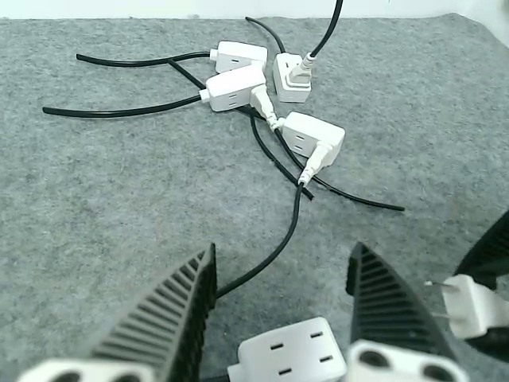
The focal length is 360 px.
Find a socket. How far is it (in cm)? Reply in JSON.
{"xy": [288, 356], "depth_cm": 17.7}
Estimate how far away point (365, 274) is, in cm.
11.0
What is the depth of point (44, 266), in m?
0.203
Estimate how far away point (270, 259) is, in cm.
22.8
